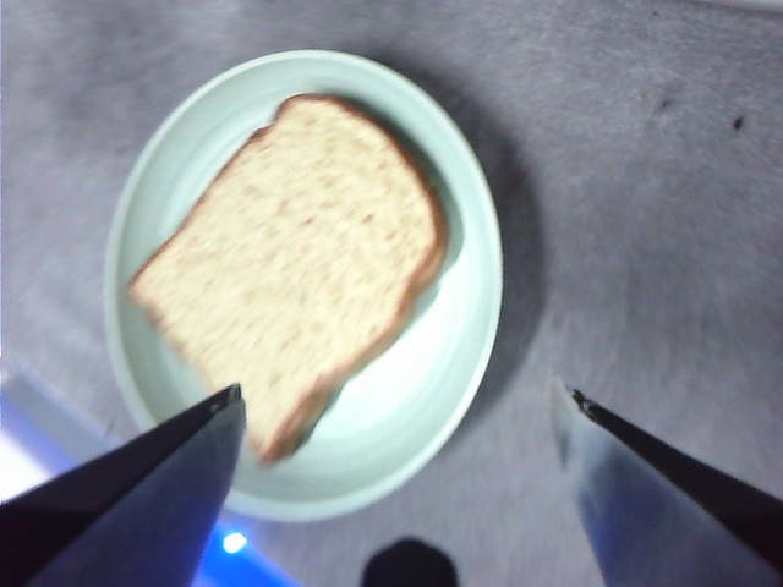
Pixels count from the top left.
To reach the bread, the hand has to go left.
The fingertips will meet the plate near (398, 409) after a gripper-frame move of 0.1cm left, 6.0cm down and 8.7cm forward.
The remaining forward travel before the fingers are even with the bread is 11.5cm.
